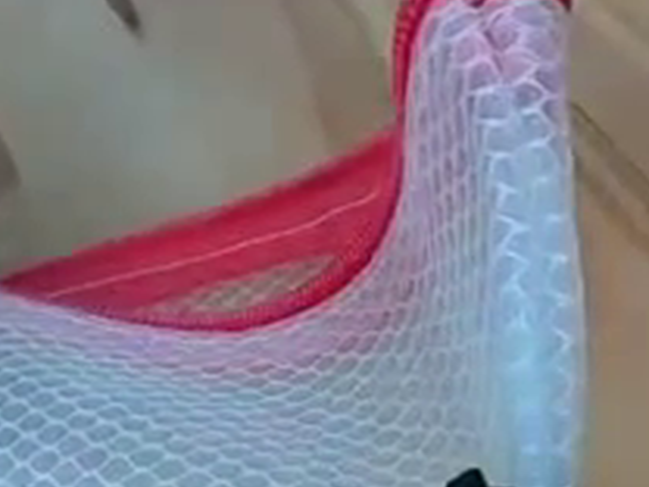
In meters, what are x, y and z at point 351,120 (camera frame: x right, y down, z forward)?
(0.005, -0.022, 0.185)

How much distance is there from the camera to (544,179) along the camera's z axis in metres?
0.121

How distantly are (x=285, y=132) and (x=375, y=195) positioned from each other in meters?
0.034

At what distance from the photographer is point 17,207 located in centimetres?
25.1

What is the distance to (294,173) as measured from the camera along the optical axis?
191mm

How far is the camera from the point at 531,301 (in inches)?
4.54

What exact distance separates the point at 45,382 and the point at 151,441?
24mm

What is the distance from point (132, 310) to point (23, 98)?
3.53 inches

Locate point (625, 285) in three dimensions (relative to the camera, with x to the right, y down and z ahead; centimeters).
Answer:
(4.2, 0.6, 13.8)

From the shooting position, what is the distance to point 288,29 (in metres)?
0.206

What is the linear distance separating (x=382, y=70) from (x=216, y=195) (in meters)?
0.042

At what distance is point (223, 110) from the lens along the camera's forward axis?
211 mm

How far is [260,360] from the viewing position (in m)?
0.170

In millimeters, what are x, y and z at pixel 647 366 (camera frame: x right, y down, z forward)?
(44, 16, 131)

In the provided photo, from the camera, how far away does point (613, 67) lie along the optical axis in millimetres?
152

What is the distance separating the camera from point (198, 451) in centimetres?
15.6
